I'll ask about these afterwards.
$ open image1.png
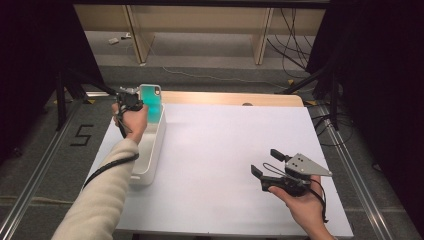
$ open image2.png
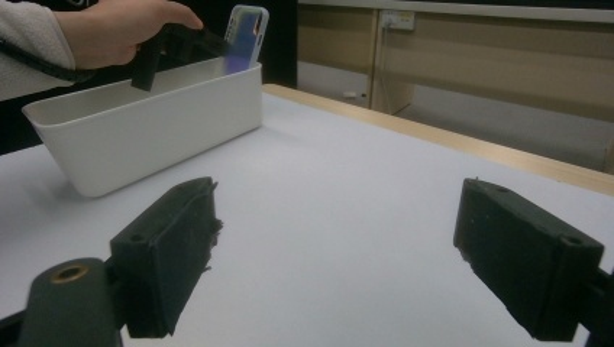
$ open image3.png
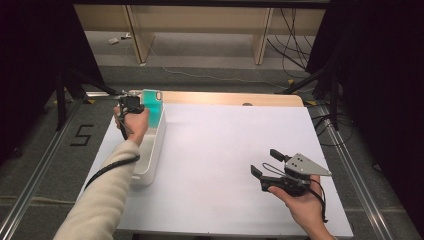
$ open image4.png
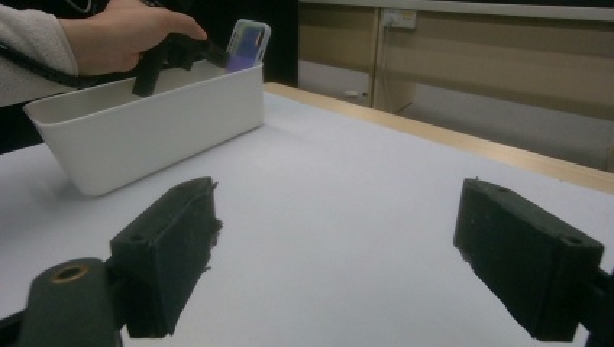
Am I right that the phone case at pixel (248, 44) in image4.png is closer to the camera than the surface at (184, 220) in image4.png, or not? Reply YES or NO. NO
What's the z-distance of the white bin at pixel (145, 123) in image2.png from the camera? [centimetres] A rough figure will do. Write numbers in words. Thirty-five centimetres
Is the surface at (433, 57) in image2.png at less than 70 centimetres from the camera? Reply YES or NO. NO
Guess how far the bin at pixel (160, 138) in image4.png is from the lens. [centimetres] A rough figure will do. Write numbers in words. Thirty-seven centimetres
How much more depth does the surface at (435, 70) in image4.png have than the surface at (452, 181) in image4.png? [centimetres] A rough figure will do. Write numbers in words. One hundred twenty-five centimetres
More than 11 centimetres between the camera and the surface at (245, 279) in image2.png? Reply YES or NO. YES
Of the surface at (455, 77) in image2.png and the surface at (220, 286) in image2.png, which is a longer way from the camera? The surface at (455, 77) in image2.png
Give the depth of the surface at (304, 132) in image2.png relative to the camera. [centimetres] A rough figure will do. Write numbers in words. Forty-eight centimetres
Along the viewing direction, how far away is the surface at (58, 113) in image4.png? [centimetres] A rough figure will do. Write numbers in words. Thirty-five centimetres
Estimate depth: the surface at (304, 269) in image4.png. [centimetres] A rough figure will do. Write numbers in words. Twenty-six centimetres
